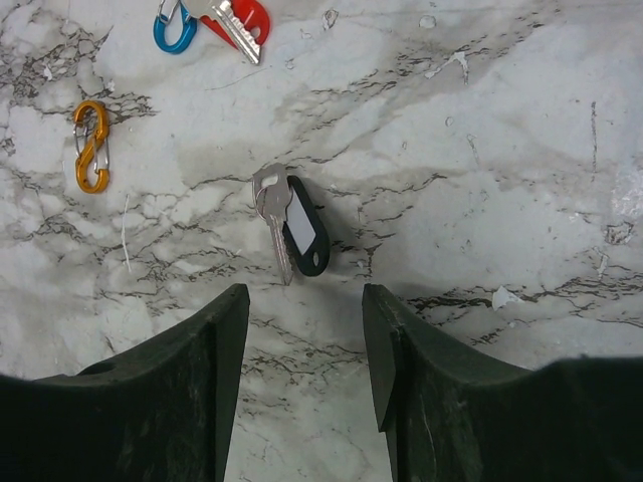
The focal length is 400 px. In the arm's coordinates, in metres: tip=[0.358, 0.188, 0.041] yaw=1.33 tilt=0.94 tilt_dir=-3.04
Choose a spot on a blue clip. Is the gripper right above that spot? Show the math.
Blue clip: pixel (162, 22)
Where the gripper would land: (331, 283)
Error right in the picture ≈ -0.087 m
Error up in the picture ≈ 0.129 m
Picture right, in the arm's axes = (cos(yaw), sin(yaw)) = (cos(1.33), sin(1.33)) = (0.238, 0.971)
Picture up, in the arm's axes = (-sin(yaw), cos(yaw)) = (-0.971, 0.238)
Move = error right * picture right + error up * picture up = -0.087 * (0.238, 0.971) + 0.129 * (-0.971, 0.238) = (-0.146, -0.054) m
New position = tip + move = (0.358, 0.188) + (-0.146, -0.054) = (0.212, 0.134) m
Length of the move = sqrt((-0.146)^2 + (-0.054)^2) = 0.156 m
Lined up (within 0.02 m)? 0.156 >= 0.02, so no
